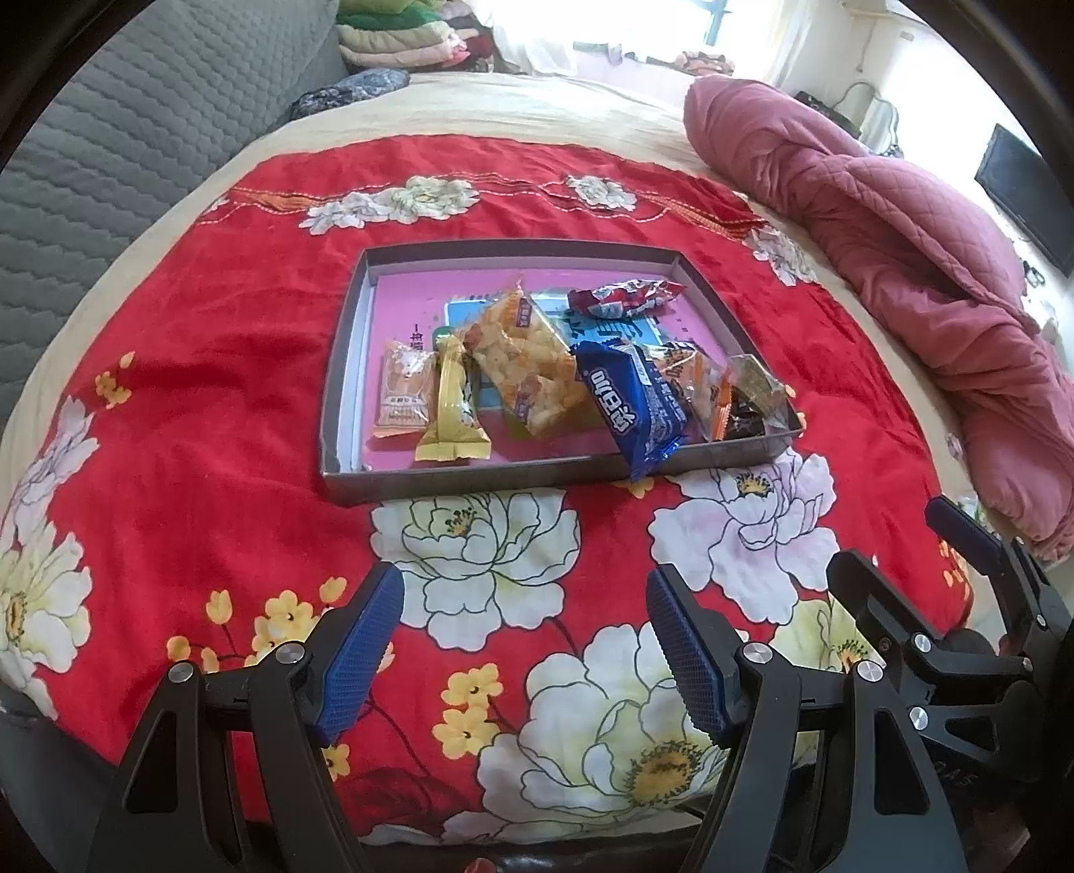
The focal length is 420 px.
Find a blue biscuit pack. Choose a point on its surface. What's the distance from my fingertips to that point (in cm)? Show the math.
Where the fingertips would meet: at (528, 568), depth ≈ 13.1 cm
Blue biscuit pack: at (635, 402), depth ≈ 19.0 cm
Ahead = object depth - fingertip depth = 19.0 - 13.1 = 5.9 cm
Right of the fingertips ≈ 5.0 cm
Down from the fingertips ≈ -6.2 cm
Straight-line distance = sqrt(ahead^2 + right^2 + down^2) = sqrt(5.9^2 + 5.0^2 + (-6.2)^2) = 9.9 cm
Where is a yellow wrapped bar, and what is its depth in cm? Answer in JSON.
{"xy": [451, 417], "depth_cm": 21.0}
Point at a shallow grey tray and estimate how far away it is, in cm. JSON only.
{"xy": [469, 479], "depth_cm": 20.5}
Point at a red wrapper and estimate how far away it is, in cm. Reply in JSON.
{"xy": [620, 299], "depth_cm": 30.8}
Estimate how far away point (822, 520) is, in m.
0.237
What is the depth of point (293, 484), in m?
0.204
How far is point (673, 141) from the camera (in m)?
0.750
